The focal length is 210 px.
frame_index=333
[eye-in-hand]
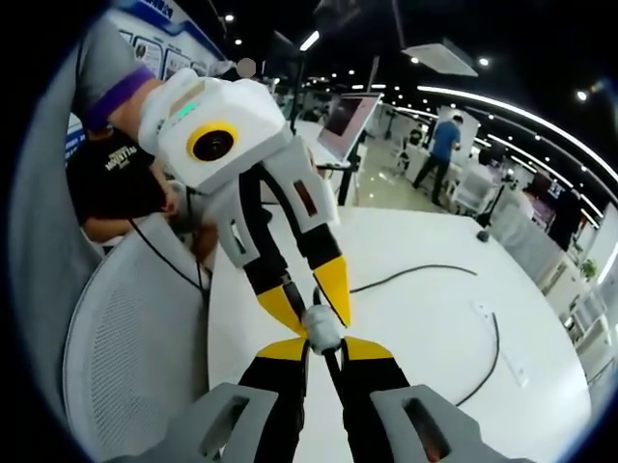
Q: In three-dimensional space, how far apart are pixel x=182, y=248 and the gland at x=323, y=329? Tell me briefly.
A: I get 0.303 m.
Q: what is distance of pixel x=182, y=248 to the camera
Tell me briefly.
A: Estimated at 0.297 m.
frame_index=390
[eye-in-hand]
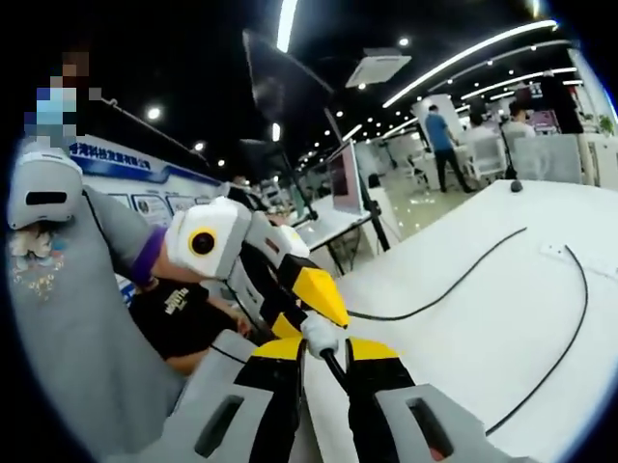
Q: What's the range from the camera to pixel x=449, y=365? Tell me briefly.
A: 0.213 m, roughly.
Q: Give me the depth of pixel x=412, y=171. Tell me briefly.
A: Roughly 4.101 m.
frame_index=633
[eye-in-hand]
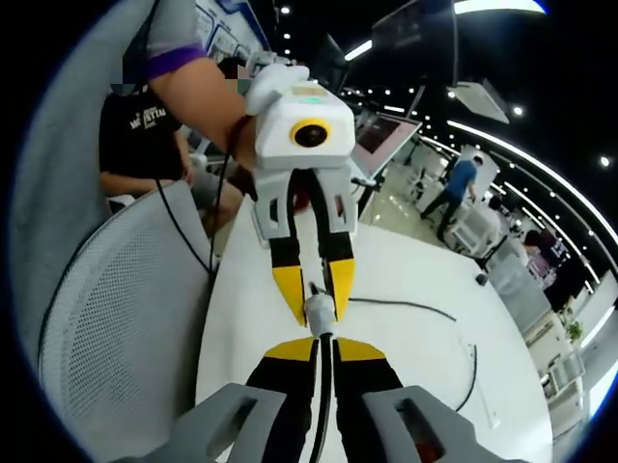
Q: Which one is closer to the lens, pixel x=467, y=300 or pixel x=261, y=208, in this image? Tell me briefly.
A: That's pixel x=261, y=208.
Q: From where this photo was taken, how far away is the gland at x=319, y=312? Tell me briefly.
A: It's roughly 0.134 m from the lens.
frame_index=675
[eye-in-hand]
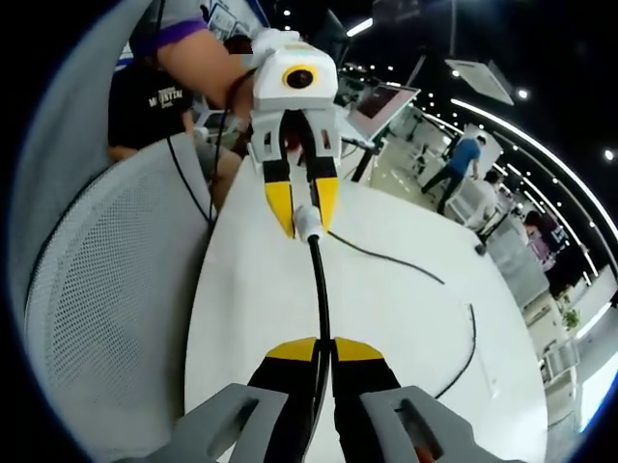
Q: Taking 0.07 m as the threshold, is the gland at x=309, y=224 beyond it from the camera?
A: Yes
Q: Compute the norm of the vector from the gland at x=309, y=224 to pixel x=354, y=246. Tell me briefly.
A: Somewhere around 0.282 m.
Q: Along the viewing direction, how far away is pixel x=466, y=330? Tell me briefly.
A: Around 0.367 m.
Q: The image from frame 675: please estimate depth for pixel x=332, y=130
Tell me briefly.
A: It's 0.179 m away.
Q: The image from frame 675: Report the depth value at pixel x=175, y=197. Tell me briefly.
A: Roughly 0.226 m.
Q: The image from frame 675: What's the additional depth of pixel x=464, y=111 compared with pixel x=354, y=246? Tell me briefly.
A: About 3.323 m.
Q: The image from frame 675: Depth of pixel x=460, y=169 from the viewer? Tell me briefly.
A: Approximately 2.556 m.
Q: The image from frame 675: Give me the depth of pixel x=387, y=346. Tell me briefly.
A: Close to 0.280 m.
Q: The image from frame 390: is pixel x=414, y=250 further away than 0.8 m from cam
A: No
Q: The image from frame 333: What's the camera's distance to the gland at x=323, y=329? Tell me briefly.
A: I'd say 0.112 m.
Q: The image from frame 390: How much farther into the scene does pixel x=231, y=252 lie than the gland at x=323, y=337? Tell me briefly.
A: Around 0.073 m deeper.
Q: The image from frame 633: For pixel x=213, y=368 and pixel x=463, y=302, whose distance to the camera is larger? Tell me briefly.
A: Pixel x=463, y=302.
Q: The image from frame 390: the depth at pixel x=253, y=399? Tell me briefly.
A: About 0.046 m from the camera.
